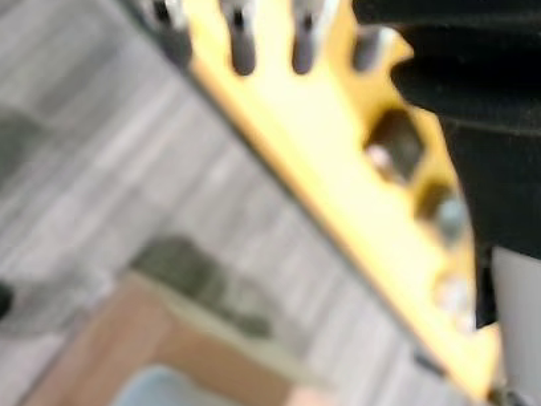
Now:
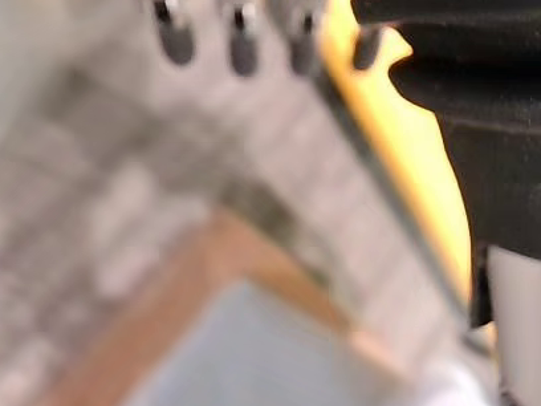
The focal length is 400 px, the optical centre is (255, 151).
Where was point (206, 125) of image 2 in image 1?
[109, 186]
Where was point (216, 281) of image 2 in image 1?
[127, 369]
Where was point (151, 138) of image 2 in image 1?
[43, 210]
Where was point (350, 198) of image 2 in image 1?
[282, 238]
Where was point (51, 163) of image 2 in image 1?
out of view
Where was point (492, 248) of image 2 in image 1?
on the gripper
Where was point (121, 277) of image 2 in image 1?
[20, 374]
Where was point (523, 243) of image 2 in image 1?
on the gripper
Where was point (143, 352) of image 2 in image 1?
out of view
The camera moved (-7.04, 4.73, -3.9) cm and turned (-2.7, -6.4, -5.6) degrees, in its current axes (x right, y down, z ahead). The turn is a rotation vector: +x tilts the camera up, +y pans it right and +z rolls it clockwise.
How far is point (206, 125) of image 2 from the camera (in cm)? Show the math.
In image 1: (109, 186)
Lens distortion: small
With the camera's turn undone = (109, 186) rotated by (2.7, 6.4, 5.6) degrees = (156, 154)
Parallax in x = 156 - 206 = -50 px
Pixels from centre = 156 - 255 = -99 px
Depth = (focal length * move right - pixels from centre * move ahead) / parallax = (400 * (-7.04) - (-99) * (-3.9)) / (-50) = (-2816 - 386.1) / (-50) = -3202.1 / (-50) = 64.0 cm
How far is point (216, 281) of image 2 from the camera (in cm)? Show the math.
In image 1: (127, 369)
Lens distortion: small
With the camera's turn undone = (127, 369) rotated by (2.7, 6.4, 5.6) degrees = (159, 328)
Parallax in x = 159 - 216 = -57 px
Pixels from centre = 159 - 255 = -96 px
Depth = (focal length * move right - pixels from centre * move ahead) / parallax = (400 * (-7.04) - (-96) * (-3.9)) / (-57) = (-2816 - 374.4) / (-57) = -3190.4 / (-57) = 56.0 cm
